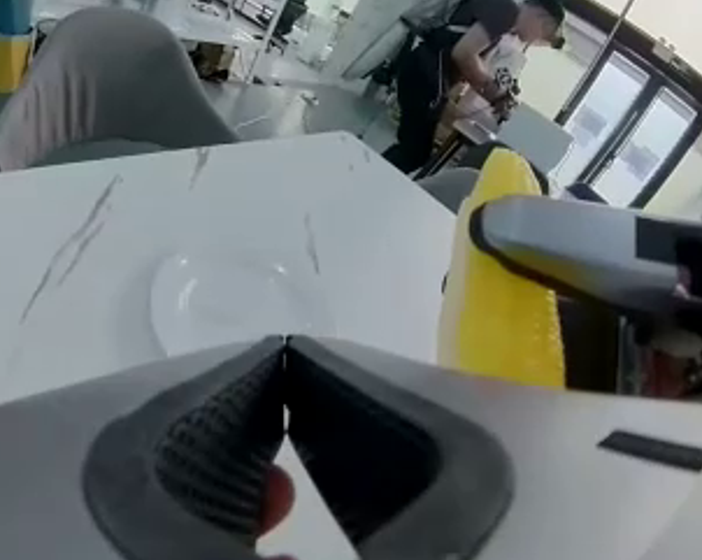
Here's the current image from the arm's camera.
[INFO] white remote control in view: No
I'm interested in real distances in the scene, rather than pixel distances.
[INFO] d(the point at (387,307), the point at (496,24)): 59.2in
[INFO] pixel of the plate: (231,293)
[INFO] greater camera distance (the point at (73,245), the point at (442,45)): The point at (442,45)
